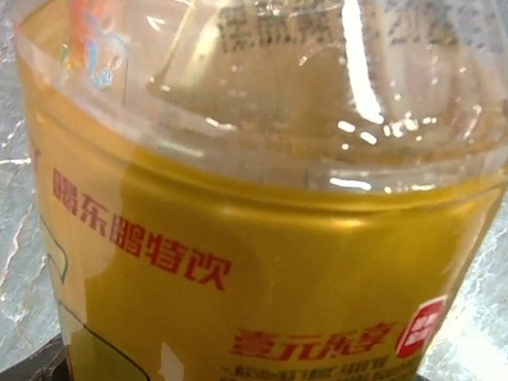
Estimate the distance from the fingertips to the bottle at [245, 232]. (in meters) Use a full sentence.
The Euclidean distance from the gripper fingertips to the bottle at [245, 232] is 0.096 meters.
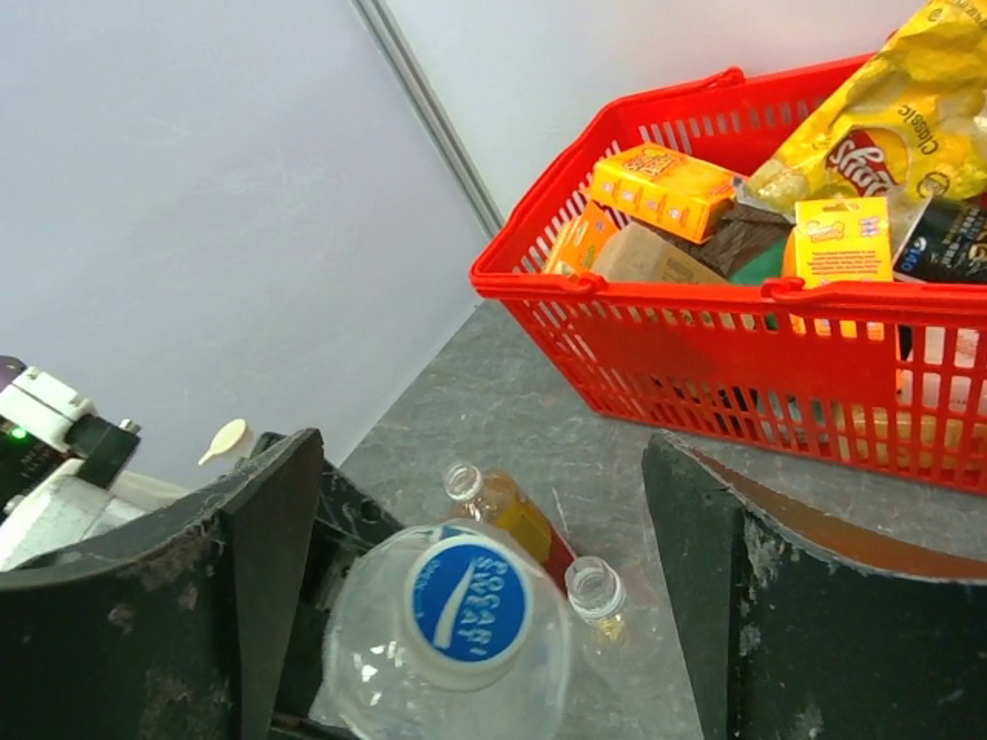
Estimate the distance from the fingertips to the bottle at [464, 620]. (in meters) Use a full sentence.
The Euclidean distance from the gripper fingertips to the bottle at [464, 620] is 0.042 meters.
